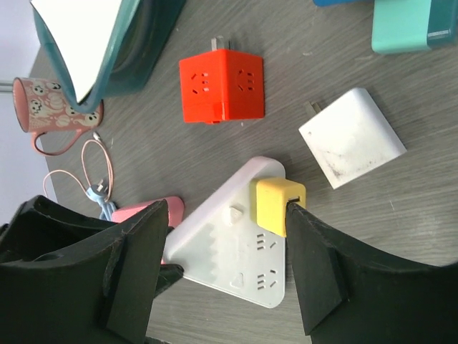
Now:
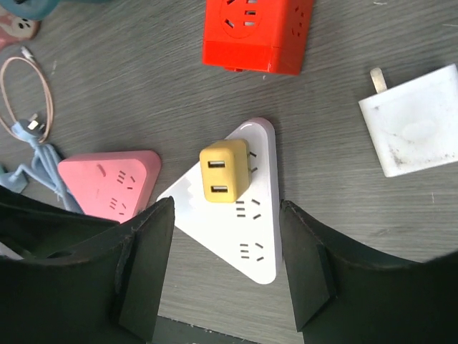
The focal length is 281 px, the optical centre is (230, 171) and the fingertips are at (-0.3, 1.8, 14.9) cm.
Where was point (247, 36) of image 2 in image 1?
[207, 98]
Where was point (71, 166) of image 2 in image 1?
[119, 214]
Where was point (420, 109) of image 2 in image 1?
[341, 127]
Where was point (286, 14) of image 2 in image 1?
[228, 78]
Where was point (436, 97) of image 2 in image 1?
[349, 115]
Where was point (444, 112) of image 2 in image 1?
[357, 127]
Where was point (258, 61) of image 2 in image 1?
[216, 113]
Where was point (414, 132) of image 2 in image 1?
[342, 147]
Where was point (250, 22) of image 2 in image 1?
[207, 88]
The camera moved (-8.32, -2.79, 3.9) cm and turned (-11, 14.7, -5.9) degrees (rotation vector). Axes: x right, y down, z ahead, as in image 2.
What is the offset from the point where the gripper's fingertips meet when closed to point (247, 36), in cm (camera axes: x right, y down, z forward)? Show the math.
Match in image 1: (207, 98)
Lens distortion: small
With the camera's turn undone = (207, 98) rotated by (11, -14.7, 5.9) degrees = (138, 24)
Parallax in x = 138 - 247 = -109 px
Pixels from centre = 138 - 230 = -92 px
Depth = (focal length · move right - pixels from centre · move ahead) / parallax = (281 · (-8.32) - (-92) · 3.9) / (-109) = (-2337.92 - (-358.8)) / (-109) = -1979.12 / (-109) = 18.2 cm
Right of the camera = (x - centre x) · depth / focal length = (247 - 230) · 18.2 / 281 = 1.1 cm
Down from the camera = (y - centre y) · depth / focal length = (36 - 171) · 18.2 / 281 = -8.7 cm
Offset = (right, down, depth) - fingertips = (1.1, -8.7, 18.2) - (-0.3, 1.8, 14.9) = (1.4, -10.5, 3.3) cm
Is that point where the fingertips would close? no
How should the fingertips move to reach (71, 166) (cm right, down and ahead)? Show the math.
Match in image 1: (119, 214)
Lens distortion: small
With the camera's turn undone = (119, 214) rotated by (11, -14.7, 5.9) degrees = (24, 144)
Parallax in x = 24 - 71 = -47 px
Pixels from centre = 24 - 230 = -206 px
Depth = (focal length · move right - pixels from centre · move ahead) / parallax = (281 · (-8.32) - (-206) · 3.9) / (-47) = (-2337.92 - (-803.4)) / (-47) = -1534.52 / (-47) = 32.6 cm
Right of the camera = (x - centre x) · depth / focal length = (71 - 230) · 32.6 / 281 = -18.4 cm
Down from the camera = (y - centre y) · depth / focal length = (166 - 171) · 32.6 / 281 = -0.6 cm
Offset = (right, down, depth) - fingertips = (-18.4, -0.6, 32.6) - (-0.3, 1.8, 14.9) = (-18.1, -2.4, 17.7) cm
Is that point where the fingertips would close? no
